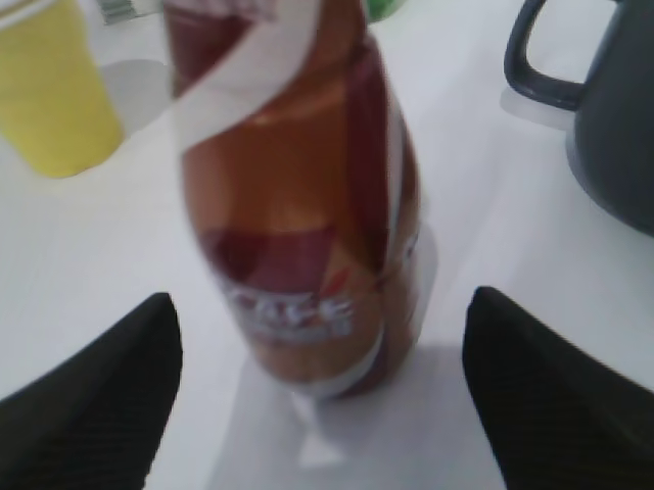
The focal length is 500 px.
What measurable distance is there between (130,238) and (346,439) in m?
0.13

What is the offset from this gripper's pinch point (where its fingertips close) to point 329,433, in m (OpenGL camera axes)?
(0.001, -0.038, -0.034)

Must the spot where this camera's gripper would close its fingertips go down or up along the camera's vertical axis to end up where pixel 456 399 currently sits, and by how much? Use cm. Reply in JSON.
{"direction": "down", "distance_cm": 2.8}

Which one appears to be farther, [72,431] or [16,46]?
[16,46]

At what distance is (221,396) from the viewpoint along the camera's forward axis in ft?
0.55

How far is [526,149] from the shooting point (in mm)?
215

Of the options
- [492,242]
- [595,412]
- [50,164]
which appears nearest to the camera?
[595,412]

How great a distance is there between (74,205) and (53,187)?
0.02 m

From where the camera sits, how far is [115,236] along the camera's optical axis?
0.22 m

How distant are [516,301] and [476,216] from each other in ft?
0.13

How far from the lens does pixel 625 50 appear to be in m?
0.16

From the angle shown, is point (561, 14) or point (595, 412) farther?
point (561, 14)

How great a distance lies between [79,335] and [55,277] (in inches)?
1.36

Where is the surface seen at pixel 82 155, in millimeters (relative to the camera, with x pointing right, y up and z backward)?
(-119, 34, -244)

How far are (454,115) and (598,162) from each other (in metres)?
0.07

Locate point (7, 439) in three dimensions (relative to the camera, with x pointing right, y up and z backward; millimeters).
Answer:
(-42, -28, -66)

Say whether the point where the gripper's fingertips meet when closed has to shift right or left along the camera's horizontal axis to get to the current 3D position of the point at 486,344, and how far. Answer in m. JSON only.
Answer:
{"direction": "right", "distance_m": 0.035}

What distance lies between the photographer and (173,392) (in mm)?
116

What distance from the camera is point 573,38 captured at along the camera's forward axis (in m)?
0.26

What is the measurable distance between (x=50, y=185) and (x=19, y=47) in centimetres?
7.6

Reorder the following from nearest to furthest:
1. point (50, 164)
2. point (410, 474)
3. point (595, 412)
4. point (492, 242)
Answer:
point (595, 412) < point (410, 474) < point (492, 242) < point (50, 164)

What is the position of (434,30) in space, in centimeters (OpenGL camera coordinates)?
(5.8, 10.9, -27.9)

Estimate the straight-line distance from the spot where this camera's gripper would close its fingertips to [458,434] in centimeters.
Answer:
6.1

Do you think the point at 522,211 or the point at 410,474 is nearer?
the point at 410,474

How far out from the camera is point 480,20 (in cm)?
27.8

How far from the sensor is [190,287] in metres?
0.20

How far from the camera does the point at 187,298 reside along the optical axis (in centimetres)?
19.4
